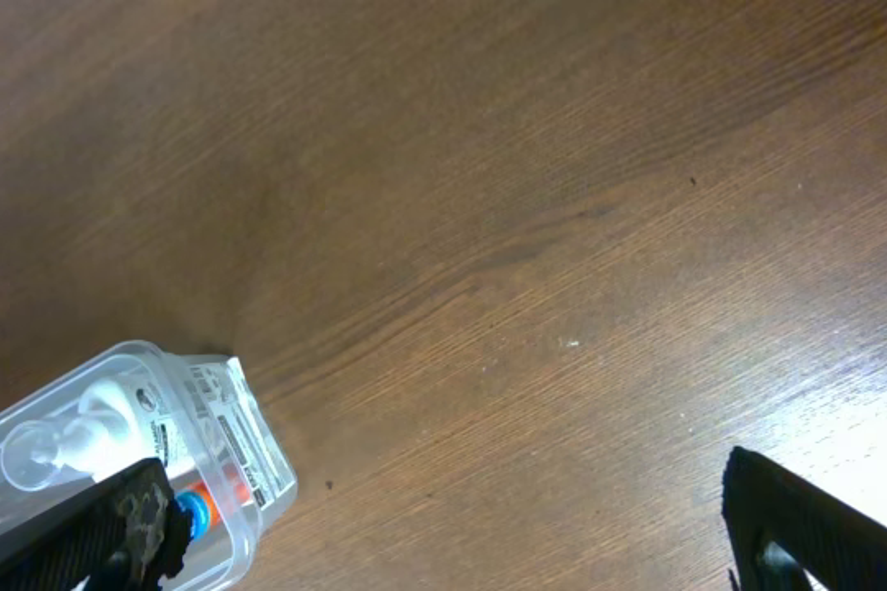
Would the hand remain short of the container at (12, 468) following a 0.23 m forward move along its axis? No.
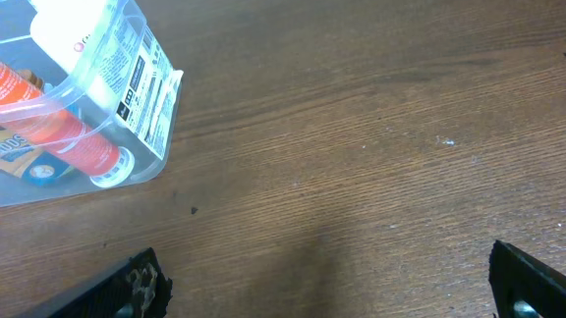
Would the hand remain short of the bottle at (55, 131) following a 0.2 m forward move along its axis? No.
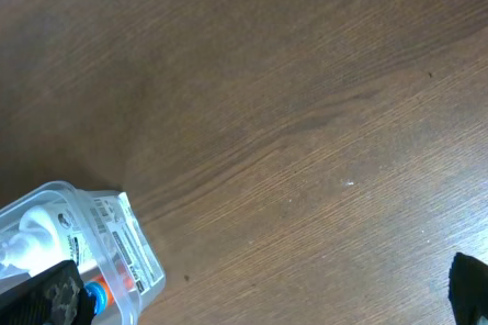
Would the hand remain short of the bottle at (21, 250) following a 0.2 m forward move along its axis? No.
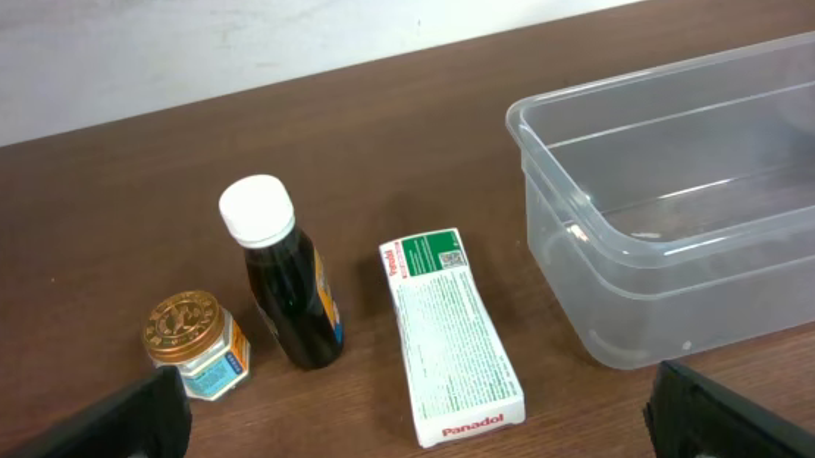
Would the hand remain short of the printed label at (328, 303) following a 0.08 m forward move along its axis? Yes.
